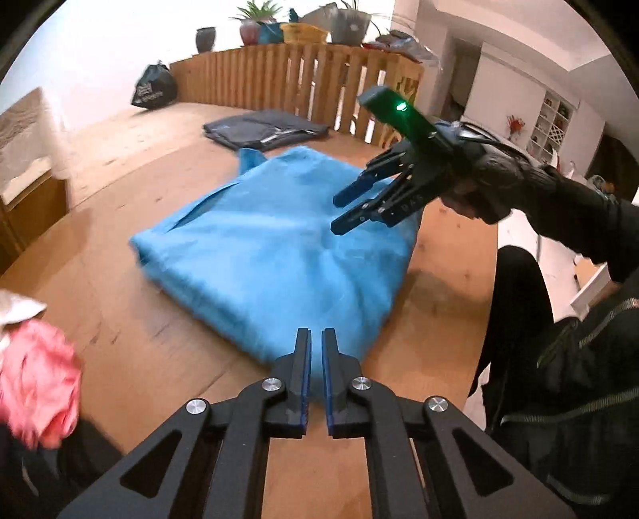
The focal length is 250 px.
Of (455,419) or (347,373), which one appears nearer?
(455,419)

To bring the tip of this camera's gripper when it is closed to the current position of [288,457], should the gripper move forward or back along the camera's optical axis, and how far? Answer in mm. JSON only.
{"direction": "forward", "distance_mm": 28}

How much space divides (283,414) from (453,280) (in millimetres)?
319

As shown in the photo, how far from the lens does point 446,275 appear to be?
32.0 centimetres

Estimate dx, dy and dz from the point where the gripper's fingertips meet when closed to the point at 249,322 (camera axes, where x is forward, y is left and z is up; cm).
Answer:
(6.7, 5.7, -0.9)

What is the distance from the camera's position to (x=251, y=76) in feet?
2.244

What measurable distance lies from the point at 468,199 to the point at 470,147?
56 mm

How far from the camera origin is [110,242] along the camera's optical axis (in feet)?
0.919

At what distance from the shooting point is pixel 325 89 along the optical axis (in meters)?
0.593

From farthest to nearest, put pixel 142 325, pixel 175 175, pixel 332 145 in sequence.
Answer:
pixel 332 145 → pixel 175 175 → pixel 142 325

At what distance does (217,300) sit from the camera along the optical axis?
0.207 meters

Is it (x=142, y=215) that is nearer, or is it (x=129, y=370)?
(x=129, y=370)

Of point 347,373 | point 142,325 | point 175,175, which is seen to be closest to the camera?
point 347,373

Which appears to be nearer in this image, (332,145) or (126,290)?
(126,290)

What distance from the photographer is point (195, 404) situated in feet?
0.220

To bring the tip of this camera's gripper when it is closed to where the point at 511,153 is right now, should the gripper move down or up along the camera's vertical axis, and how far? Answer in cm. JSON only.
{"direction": "up", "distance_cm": 15.4}

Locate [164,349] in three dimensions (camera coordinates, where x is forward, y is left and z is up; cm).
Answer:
(20.3, 15.4, -7.9)

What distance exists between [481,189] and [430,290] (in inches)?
5.87

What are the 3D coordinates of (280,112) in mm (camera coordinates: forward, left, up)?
(662, 117, 500)

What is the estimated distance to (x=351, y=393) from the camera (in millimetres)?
80

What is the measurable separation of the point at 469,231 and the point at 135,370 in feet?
1.815

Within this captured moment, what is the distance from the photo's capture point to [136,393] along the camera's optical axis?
0.165 metres

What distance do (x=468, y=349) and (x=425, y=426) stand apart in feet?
0.770

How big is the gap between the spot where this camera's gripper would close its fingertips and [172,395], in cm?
16.1

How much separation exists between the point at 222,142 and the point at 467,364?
2.161 ft

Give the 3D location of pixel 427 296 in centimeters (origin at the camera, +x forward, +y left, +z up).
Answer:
(29.1, -13.9, -3.4)

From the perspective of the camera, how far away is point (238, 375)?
7.93 inches
